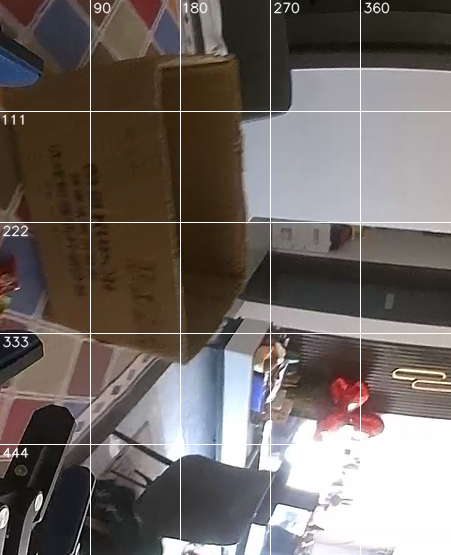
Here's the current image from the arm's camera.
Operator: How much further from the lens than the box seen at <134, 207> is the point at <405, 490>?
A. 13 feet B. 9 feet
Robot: B
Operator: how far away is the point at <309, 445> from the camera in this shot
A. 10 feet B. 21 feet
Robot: A
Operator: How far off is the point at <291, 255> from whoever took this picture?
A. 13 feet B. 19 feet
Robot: A
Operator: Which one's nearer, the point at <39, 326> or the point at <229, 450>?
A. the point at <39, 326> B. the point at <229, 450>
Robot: A
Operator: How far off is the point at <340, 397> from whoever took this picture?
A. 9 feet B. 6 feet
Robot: A
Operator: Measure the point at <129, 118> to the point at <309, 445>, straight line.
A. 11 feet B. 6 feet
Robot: A
